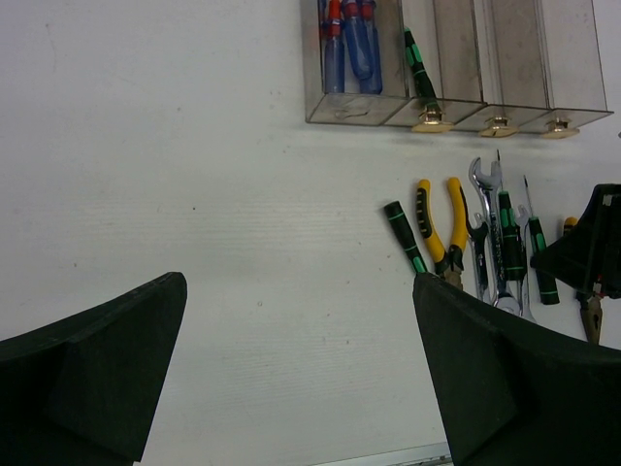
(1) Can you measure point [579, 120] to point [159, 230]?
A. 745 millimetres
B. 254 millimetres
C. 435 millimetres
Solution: C
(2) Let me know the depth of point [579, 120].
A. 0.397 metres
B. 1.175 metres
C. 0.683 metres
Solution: A
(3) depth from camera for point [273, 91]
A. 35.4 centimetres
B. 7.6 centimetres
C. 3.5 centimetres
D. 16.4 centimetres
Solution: A
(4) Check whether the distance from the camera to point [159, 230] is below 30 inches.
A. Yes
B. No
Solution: A
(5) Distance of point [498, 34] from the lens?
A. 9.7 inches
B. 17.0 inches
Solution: B
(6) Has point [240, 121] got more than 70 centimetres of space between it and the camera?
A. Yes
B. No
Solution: B
